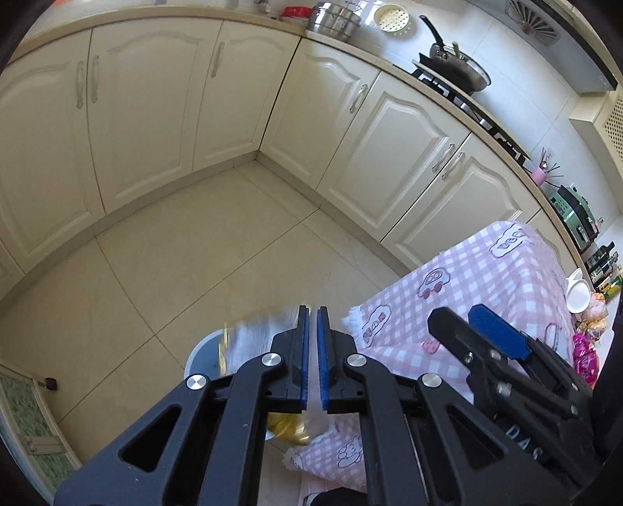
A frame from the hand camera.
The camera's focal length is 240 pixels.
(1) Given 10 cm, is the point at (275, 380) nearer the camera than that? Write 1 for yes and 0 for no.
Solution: 1
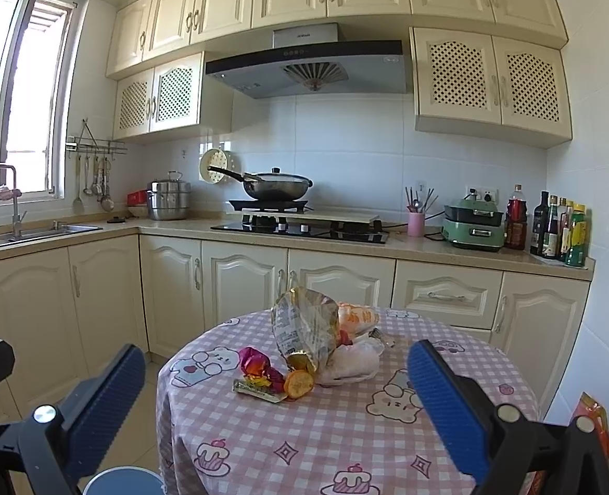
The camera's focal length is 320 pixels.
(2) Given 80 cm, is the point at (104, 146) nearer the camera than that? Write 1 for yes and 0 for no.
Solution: 0
